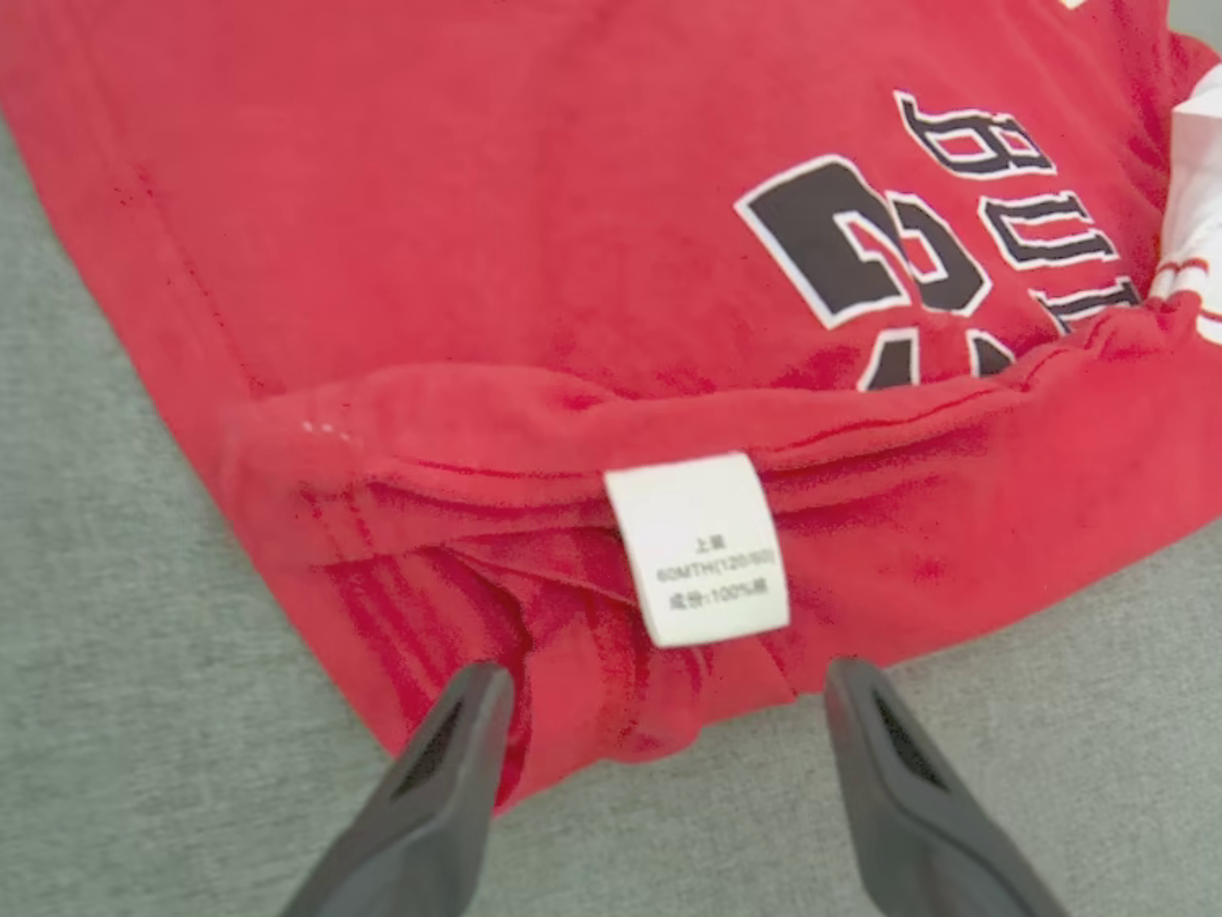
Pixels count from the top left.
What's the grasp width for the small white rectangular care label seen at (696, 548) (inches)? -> About 1.0 in
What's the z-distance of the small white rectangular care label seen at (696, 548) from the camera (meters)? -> About 0.126 m
